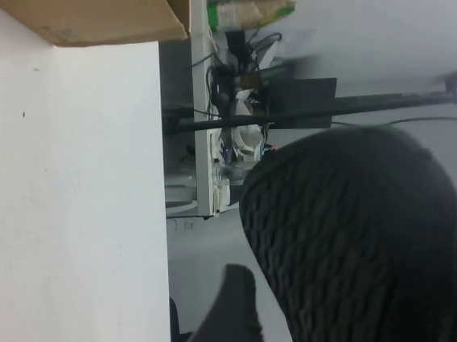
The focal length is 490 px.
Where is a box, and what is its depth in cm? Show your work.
Pixel: (67, 23)
Endpoints: (22, 23), (189, 23)
Size in the image = 189 − 22 = 167 px
Actual size ≈ 13.2 cm
Depth = focal length × actual size ÷ size in the image = 490 × 13.2 ÷ 167 = 38.7 cm
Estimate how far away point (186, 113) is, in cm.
127.6
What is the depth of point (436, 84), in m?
2.146
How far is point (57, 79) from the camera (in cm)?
43.6
